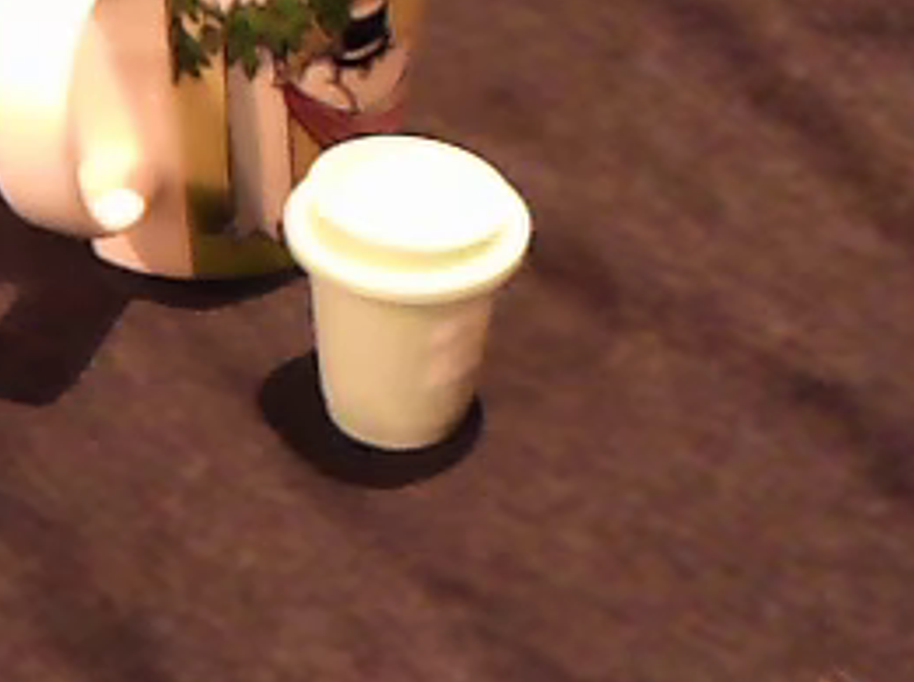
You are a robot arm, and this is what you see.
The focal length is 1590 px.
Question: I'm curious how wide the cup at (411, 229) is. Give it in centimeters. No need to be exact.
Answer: Maybe 3 cm.

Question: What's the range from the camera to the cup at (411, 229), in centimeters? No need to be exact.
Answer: It's about 24 cm away.

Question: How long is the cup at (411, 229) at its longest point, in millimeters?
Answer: About 49 mm, I think.

